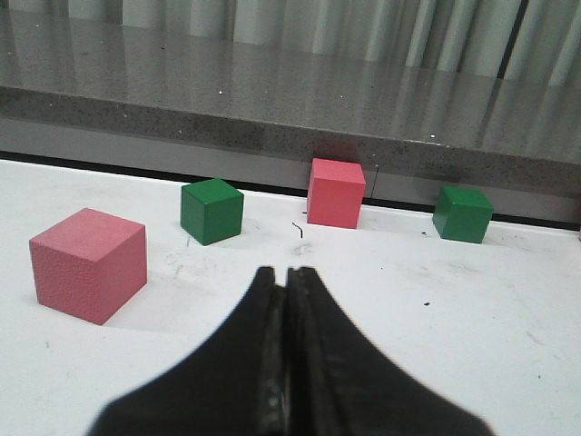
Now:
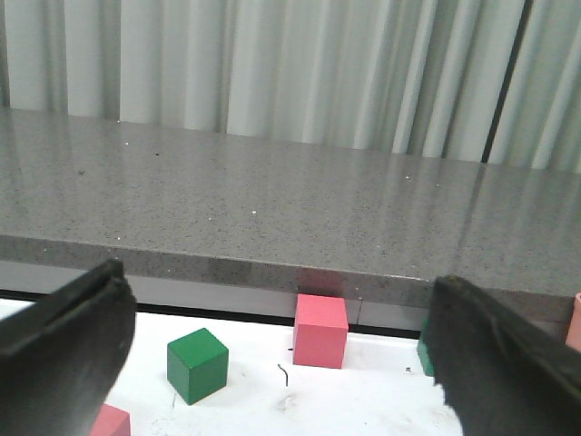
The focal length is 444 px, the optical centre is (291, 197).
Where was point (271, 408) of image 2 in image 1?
[287, 252]
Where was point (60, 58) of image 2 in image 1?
out of view
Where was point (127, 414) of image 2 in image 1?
[142, 226]
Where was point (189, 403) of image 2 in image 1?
[203, 244]
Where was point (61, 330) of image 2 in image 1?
on the gripper
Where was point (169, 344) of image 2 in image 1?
[183, 187]
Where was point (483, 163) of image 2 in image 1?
[499, 78]
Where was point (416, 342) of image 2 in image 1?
[431, 215]
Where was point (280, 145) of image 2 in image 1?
[289, 53]
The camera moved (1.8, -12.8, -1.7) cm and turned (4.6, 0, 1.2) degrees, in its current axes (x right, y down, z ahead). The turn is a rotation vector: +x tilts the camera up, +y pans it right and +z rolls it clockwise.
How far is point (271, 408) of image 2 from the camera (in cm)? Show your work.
Match in image 1: (287, 252)
Lens distortion: small
With the camera's turn undone = (287, 252) rotated by (-4.6, 0, -1.2) degrees = (288, 289)
Parallax in y = 289 - 408 = -119 px
Pixels from centre = 289 - 197 = 92 px
Depth = (focal length * move down - pixels from centre * move ahead) / parallax = (444 * (-12.8) - 92 * (-1.7)) / (-119) = (-5683.2 - (-156.4)) / (-119) = -5526.8 / (-119) = 46.4 cm
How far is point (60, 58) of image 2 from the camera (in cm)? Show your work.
Match in image 1: out of view, so can't triangulate
Estimated depth ≈ 112.5 cm
